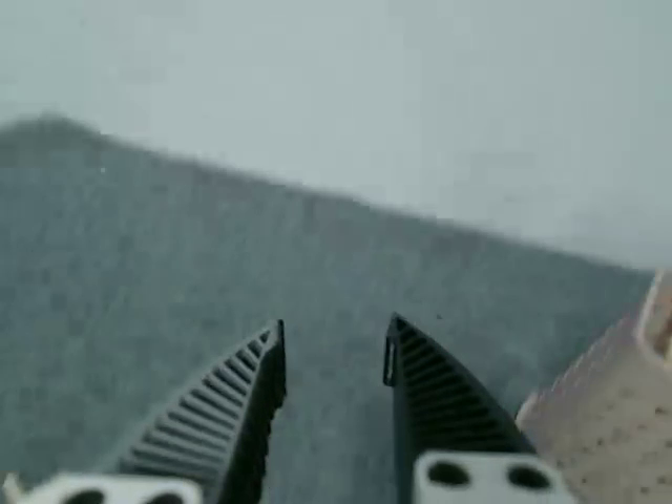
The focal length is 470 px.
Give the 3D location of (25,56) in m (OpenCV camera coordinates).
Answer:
(-0.303, -0.195, 0.464)

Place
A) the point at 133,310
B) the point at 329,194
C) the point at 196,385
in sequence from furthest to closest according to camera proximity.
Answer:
the point at 329,194, the point at 133,310, the point at 196,385

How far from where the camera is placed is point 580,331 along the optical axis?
0.372 m

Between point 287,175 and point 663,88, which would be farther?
point 287,175

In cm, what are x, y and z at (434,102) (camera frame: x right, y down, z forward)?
(8.8, -13.5, 41.8)

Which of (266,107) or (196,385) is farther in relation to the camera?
(266,107)

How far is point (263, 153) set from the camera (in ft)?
1.609

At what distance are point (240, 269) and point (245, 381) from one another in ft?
0.958

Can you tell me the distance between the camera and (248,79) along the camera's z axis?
0.433 metres

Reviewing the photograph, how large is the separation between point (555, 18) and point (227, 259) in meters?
0.312

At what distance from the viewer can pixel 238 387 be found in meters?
0.098

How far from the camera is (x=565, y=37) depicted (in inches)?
14.16

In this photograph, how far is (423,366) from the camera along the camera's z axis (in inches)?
4.11

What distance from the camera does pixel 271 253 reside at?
40.0 centimetres

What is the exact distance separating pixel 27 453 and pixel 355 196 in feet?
1.037

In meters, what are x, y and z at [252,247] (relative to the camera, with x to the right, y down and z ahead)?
(-0.070, -0.007, 0.402)

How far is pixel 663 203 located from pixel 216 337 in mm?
415

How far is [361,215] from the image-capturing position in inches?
17.19

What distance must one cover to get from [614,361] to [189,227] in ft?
1.078

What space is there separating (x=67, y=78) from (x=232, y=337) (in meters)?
0.331

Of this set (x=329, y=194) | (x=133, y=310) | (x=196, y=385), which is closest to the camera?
(x=196, y=385)

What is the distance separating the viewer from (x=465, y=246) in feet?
1.381
